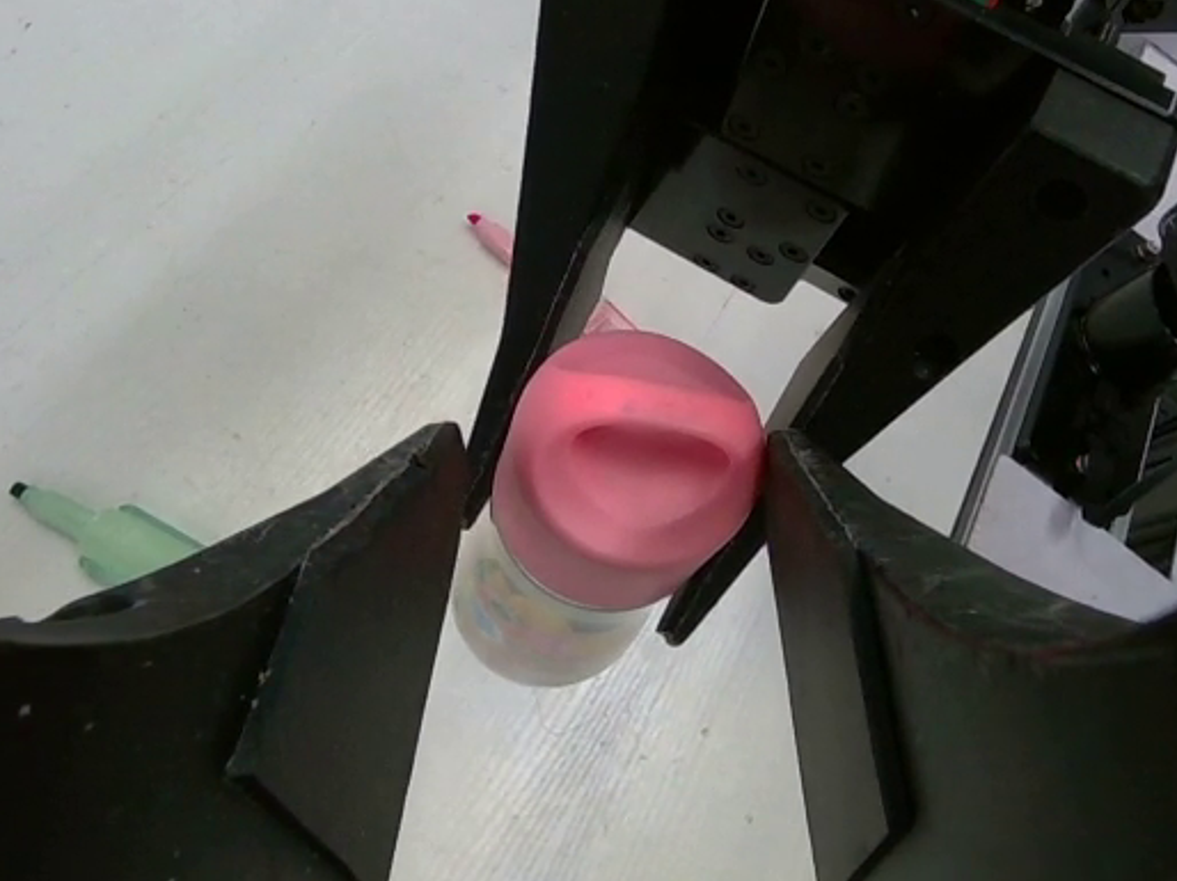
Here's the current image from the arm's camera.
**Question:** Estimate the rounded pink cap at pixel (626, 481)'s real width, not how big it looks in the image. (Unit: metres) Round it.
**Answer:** 0.04 metres

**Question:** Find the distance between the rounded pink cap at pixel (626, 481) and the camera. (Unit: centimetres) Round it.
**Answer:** 14 centimetres

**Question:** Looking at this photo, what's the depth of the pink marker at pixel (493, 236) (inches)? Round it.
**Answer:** 17 inches

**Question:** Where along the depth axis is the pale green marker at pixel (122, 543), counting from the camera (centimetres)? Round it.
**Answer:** 31 centimetres

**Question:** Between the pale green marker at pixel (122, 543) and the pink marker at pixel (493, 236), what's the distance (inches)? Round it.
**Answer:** 8 inches

